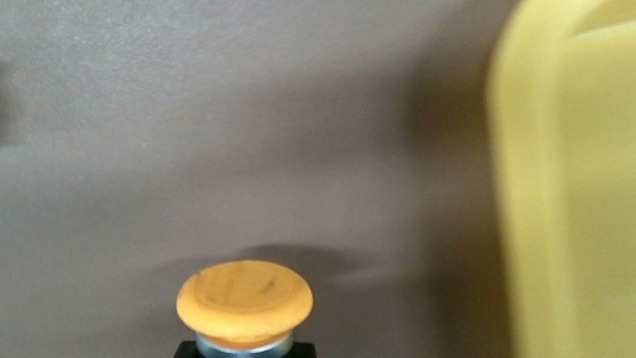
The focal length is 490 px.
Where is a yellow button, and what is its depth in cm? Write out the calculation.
Position in the image: (244, 305)
Edges: (177, 304), (311, 304)
Apparent span = 311 - 177 = 134 px
True span: about 3.8 cm
Depth = focal length * true span / apparent span = 490 * 3.8 / 134 = 13.9 cm
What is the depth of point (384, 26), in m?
0.158
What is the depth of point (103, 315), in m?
0.196
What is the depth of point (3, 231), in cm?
19.0
